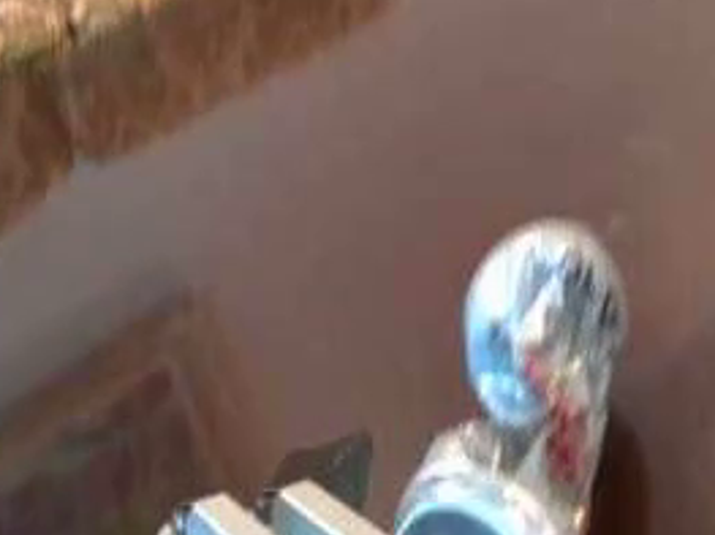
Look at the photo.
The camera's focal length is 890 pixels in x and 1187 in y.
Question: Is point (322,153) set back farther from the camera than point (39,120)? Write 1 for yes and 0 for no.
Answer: 0

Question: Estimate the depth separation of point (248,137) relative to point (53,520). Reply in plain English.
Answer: It's 19.7 centimeters farther away.

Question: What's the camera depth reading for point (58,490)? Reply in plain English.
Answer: Depth: 34.5 centimeters.

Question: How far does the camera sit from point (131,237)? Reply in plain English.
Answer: I'd say 47.9 centimeters.

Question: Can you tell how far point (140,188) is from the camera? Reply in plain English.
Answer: 52.2 centimeters, roughly.

